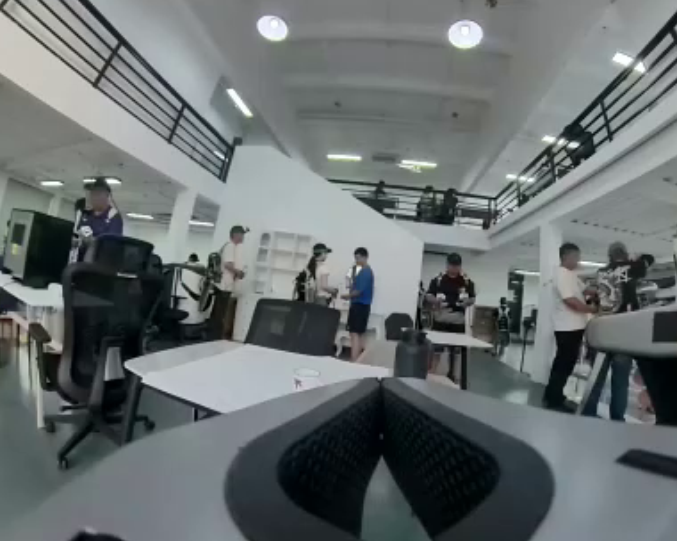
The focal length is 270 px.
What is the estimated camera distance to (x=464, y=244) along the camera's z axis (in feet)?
16.05

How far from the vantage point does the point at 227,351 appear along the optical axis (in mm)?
1118

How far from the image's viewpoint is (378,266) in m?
4.10

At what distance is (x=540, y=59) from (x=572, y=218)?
108.58 inches

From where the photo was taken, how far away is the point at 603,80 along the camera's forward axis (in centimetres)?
247.6

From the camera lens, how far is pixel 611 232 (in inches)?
109.82

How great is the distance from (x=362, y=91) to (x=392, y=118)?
1026mm

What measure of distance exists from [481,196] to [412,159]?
2.65m

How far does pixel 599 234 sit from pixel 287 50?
654.0cm

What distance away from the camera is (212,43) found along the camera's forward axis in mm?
3567

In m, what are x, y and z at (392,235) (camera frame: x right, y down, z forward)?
(0.848, -0.546, 4.136)

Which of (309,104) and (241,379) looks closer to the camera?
(241,379)

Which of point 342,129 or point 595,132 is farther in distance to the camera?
point 342,129

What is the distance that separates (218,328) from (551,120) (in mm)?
6743

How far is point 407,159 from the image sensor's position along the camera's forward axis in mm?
6841

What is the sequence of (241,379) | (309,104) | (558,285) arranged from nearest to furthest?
(241,379) < (558,285) < (309,104)

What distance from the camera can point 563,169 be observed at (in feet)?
9.16

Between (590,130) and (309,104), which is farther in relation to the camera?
(309,104)

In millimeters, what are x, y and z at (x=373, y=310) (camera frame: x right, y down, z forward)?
(516, 614, 4031)

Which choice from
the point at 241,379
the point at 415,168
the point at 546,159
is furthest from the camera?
the point at 415,168

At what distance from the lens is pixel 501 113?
14.199 feet

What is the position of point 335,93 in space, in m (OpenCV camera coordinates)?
(-0.163, -3.991, 5.376)

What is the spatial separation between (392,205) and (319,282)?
2.98 m
